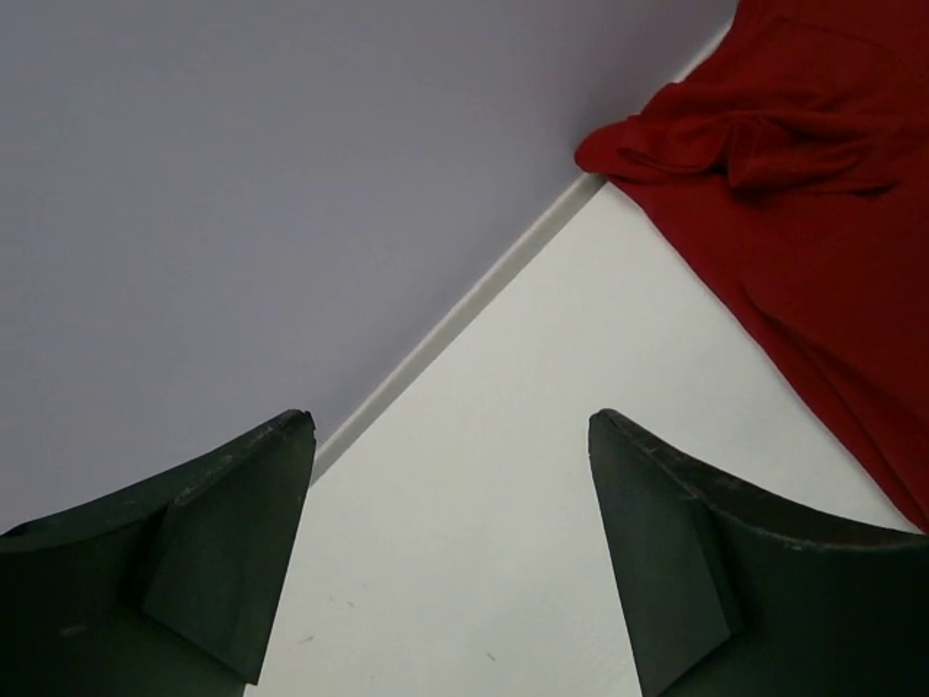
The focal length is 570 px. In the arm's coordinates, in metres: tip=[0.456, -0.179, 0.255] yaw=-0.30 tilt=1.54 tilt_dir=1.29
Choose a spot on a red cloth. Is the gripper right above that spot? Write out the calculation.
Red cloth: pixel (778, 166)
Going straight down, the gripper lands at: (719, 594)
Gap right in the image ≈ 0.111 m
Gap up in the image ≈ 0.233 m
Image right, in the arm's axes = (cos(yaw), sin(yaw)) = (cos(-0.30), sin(-0.30)) = (0.955, -0.296)
Image up, in the arm's axes = (-sin(yaw), cos(yaw)) = (0.296, 0.955)
Move = gap right * image right + gap up * image up = 0.111 * (0.955, -0.296) + 0.233 * (0.296, 0.955) = (0.175, 0.190) m
Target = tip + move = (0.456, -0.179) + (0.175, 0.190) = (0.631, 0.011) m
Length of the move = sqrt(0.175^2 + 0.190^2) = 0.258 m
Lined up (within 0.02 m)? 0.258 >= 0.02, so no
